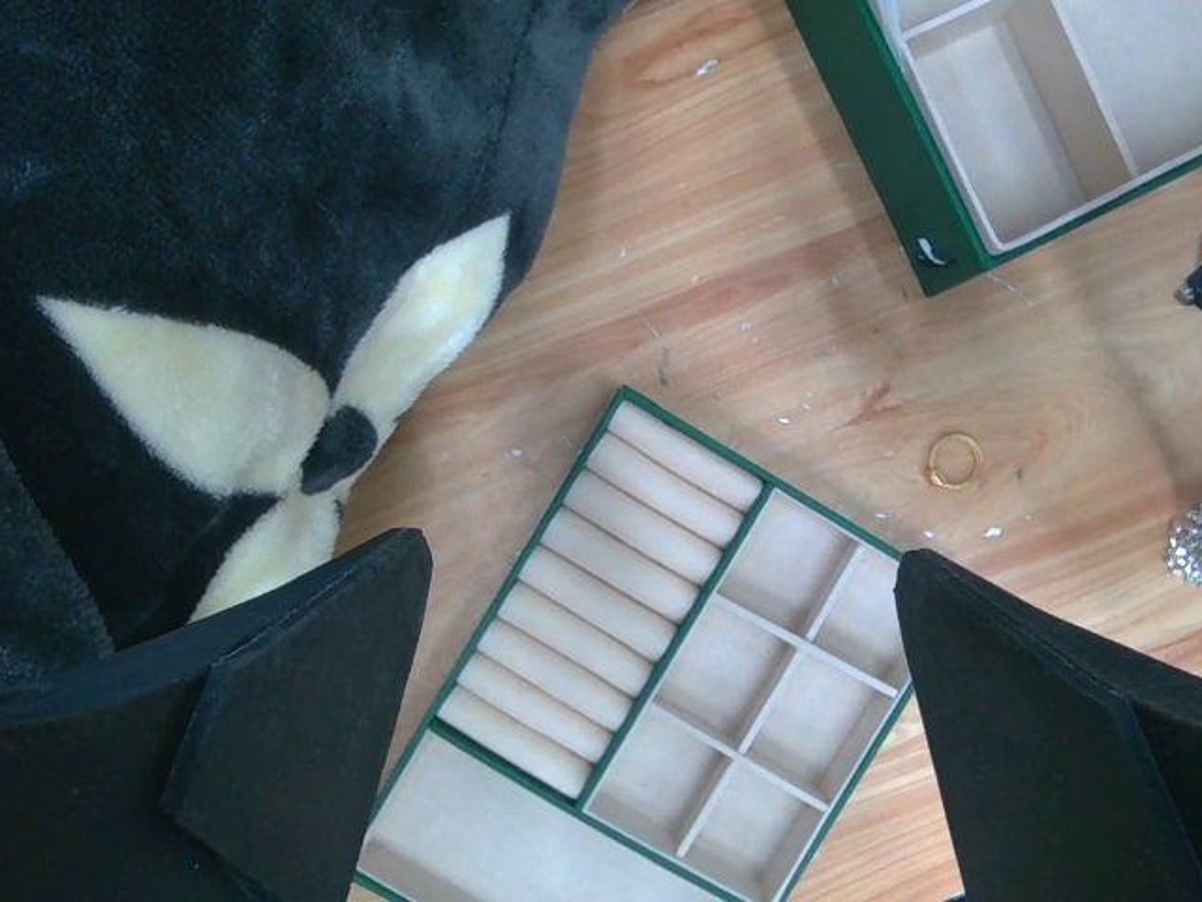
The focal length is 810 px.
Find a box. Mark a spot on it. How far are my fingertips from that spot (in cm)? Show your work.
Where the fingertips would meet: at (660, 560), depth: about 14.9 cm
Box: at (669, 705), depth: about 31.5 cm
Forward = object depth - fingertip depth = 31.5 - 14.9 = 16.6 cm
Right of the fingertips: about 0.3 cm
Down from the fingertips: about 7.7 cm
Straight-line distance = sqrt(forward^2 + right^2 + down^2) = sqrt(16.6^2 + 0.3^2 + 7.7^2) = 18.3 cm
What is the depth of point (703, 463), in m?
0.308
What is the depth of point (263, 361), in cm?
20.0
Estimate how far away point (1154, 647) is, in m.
0.331
